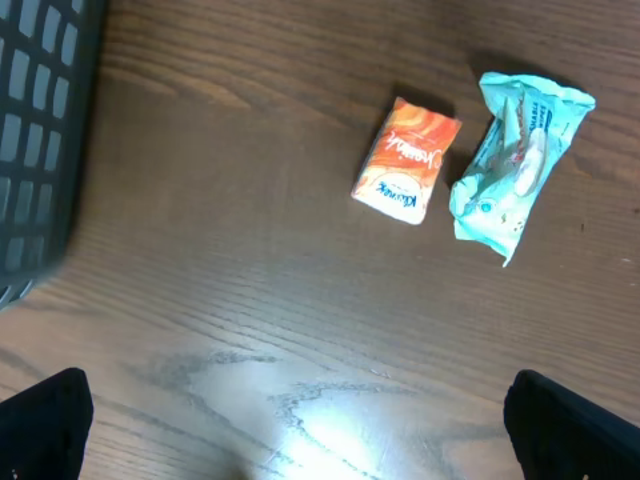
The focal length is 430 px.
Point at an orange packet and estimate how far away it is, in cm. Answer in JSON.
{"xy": [395, 184], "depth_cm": 28.8}
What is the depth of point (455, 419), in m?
0.32
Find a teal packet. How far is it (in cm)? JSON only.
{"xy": [540, 108], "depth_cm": 26.9}
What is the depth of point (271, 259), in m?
0.33
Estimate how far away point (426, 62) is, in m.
0.32
